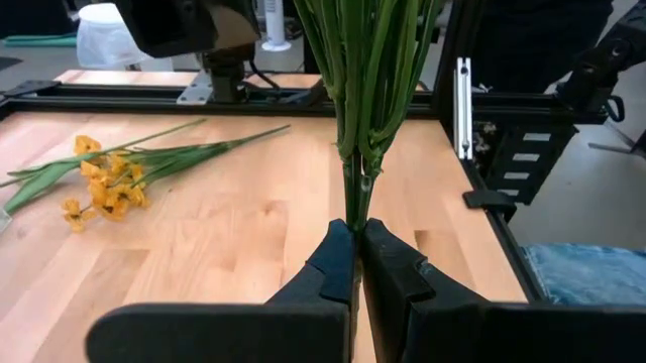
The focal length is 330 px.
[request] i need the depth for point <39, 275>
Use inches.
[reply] 12 inches.
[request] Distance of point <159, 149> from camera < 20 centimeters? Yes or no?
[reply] No.
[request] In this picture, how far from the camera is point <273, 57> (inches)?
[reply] 120 inches.
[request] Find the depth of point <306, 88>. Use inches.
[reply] 25 inches.
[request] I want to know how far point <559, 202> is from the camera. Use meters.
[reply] 1.67 meters.
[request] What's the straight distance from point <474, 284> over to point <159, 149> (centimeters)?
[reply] 42 centimeters.
